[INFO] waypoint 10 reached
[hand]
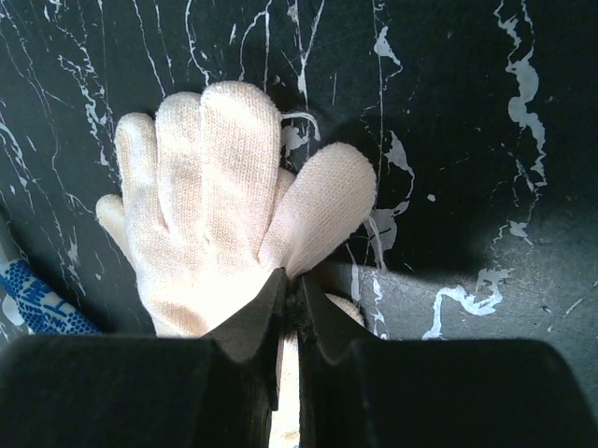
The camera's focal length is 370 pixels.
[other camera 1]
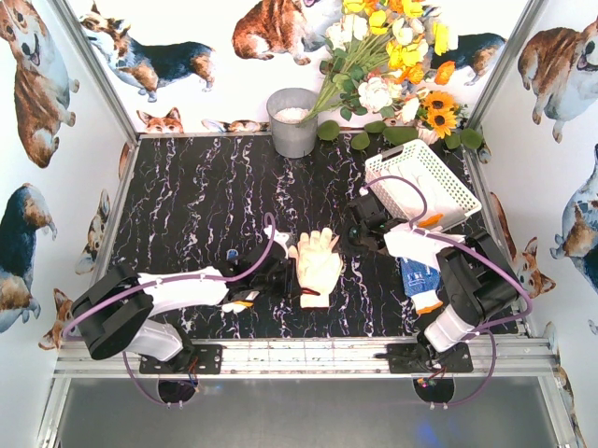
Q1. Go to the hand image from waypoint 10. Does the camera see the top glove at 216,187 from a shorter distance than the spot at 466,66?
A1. No

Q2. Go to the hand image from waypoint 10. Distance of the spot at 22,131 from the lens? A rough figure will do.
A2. Approx. 22cm

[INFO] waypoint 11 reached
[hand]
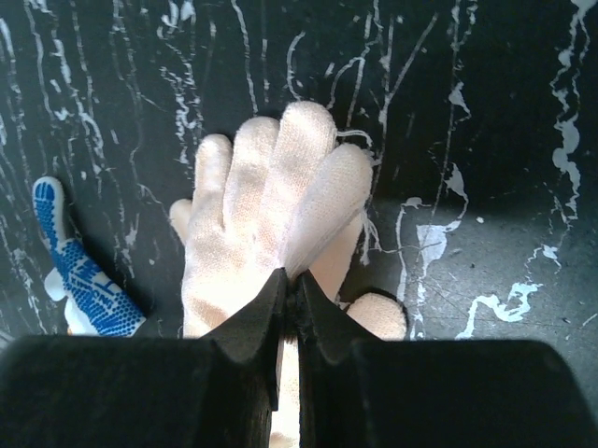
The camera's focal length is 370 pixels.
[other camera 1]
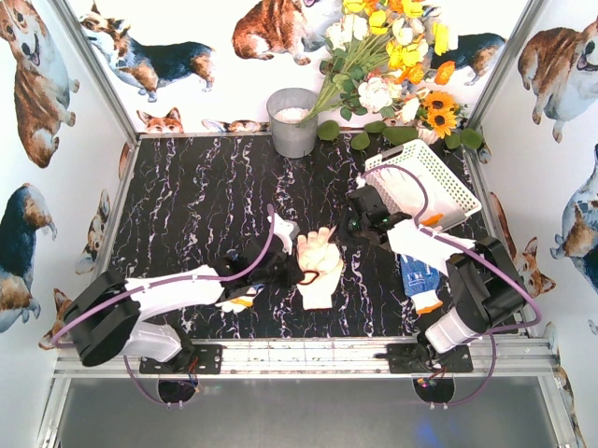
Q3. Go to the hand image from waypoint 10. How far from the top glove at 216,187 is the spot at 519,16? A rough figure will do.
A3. Approx. 11cm

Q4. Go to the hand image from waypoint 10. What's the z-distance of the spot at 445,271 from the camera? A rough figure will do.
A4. Approx. 13cm

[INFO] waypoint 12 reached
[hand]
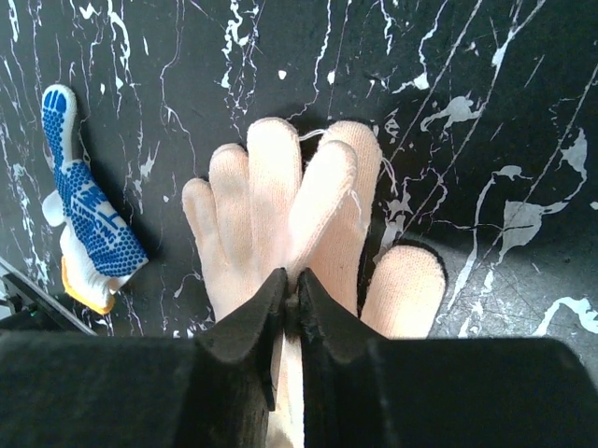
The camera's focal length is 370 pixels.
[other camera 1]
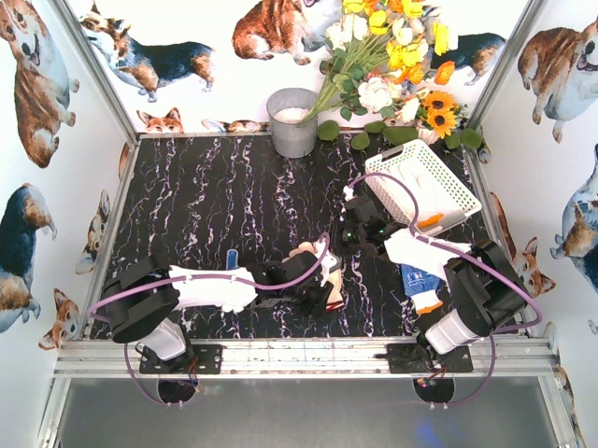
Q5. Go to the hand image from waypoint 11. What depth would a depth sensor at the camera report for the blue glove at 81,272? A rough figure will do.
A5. Approx. 31cm

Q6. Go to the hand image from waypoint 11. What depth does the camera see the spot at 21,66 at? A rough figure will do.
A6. Approx. 29cm

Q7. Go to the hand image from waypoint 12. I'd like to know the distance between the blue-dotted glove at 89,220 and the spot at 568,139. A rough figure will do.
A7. Approx. 30cm

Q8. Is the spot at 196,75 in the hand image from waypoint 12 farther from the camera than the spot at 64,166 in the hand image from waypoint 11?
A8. No

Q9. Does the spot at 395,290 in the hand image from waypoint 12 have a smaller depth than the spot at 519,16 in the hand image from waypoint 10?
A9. No

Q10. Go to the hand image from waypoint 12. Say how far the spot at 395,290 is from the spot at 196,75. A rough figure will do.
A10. Approx. 16cm

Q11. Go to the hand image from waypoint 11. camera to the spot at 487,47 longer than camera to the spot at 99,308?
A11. No

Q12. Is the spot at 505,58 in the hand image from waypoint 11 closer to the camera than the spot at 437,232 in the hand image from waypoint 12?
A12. Yes

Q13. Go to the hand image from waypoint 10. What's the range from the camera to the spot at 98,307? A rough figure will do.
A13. Approx. 28cm

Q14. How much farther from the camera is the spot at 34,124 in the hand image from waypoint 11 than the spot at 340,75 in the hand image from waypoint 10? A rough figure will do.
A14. 18cm

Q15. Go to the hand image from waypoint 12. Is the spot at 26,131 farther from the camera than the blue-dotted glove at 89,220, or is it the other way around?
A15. The spot at 26,131

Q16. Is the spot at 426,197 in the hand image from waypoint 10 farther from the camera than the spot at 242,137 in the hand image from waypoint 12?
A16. No

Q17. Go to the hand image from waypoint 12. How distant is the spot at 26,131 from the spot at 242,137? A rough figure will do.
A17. Approx. 27cm

